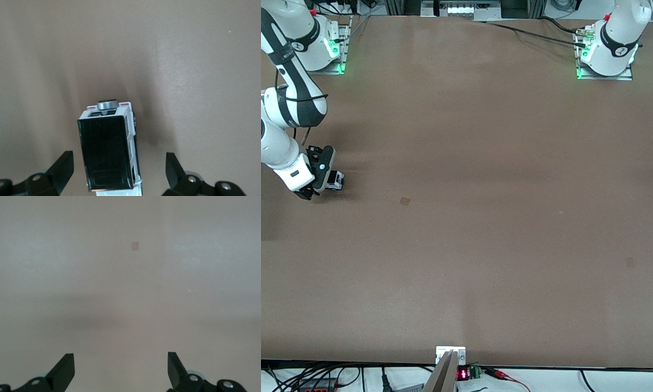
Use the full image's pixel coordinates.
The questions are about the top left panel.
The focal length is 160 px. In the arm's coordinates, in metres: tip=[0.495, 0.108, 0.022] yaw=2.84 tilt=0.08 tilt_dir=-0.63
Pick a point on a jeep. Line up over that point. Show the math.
Jeep: at (109, 149)
Going straight down, the gripper lands at: (121, 156)
Gap right in the picture ~ -0.006 m
Gap up in the picture ~ 0.019 m
Picture right, in the arm's axes = (cos(yaw), sin(yaw)) = (cos(2.84), sin(2.84)) = (-0.955, 0.297)
Picture up, in the arm's axes = (-sin(yaw), cos(yaw)) = (-0.297, -0.955)
Move = gap right * picture right + gap up * picture up = -0.006 * (-0.955, 0.297) + 0.019 * (-0.297, -0.955) = (0.000, -0.020) m
New position = tip + move = (0.495, 0.108) + (0.000, -0.020) = (0.495, 0.088) m
Length of the move = sqrt(0.000**2 + (-0.020)**2) = 0.02000 m
Lined up before the move (within 0.02 m)? 0.02000 >= 0.02, so no
